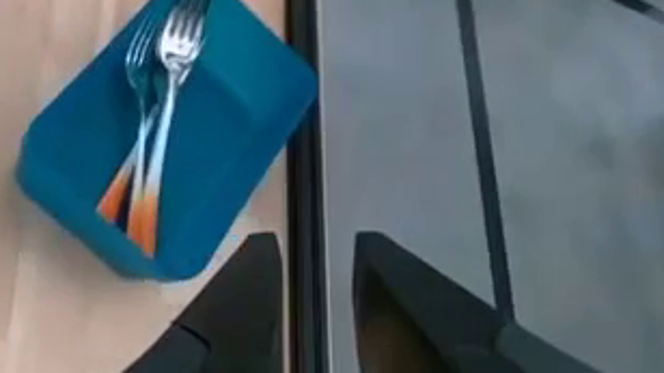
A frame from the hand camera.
**Would the blue bin at (216, 169) be farther from the viewpoint than the point at (434, 132)?
[A] Yes
[B] No**
B

**Would the point at (367, 337) be farther from the viewpoint than the point at (481, 229)?
[A] Yes
[B] No**
B

**Would the point at (624, 236) be farther from the viewpoint than the point at (460, 253)?
[A] Yes
[B] No**
A

**Would the point at (384, 130) be farther from the viewpoint than the point at (615, 139)?
[A] No
[B] Yes**
A

**Find the real distance, not the image one, between the blue bin at (216, 169) and the point at (384, 130).
[A] 7.5 ft
[B] 2.5 ft
[C] 4.4 ft
[D] 13.0 ft**
C

